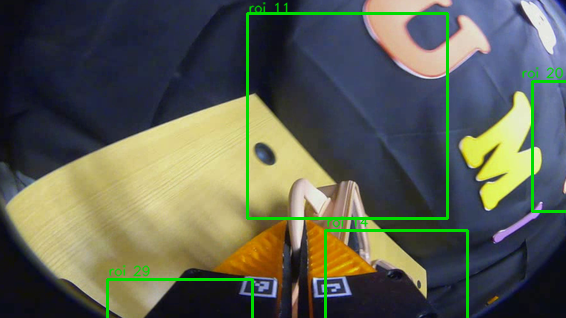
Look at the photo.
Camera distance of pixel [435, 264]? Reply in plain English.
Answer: That's 649 mm.
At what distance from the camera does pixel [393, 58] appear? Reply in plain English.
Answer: Around 352 mm.
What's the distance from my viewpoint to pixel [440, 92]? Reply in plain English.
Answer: 348 mm from the camera.
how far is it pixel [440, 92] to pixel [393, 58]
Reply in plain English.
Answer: It's about 146 mm.
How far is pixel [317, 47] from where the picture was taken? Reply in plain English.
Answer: I'd estimate 388 mm.
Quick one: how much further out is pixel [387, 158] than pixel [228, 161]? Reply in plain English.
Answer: The gap is 142 mm.
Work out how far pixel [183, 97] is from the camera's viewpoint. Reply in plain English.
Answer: Looks like 542 mm.
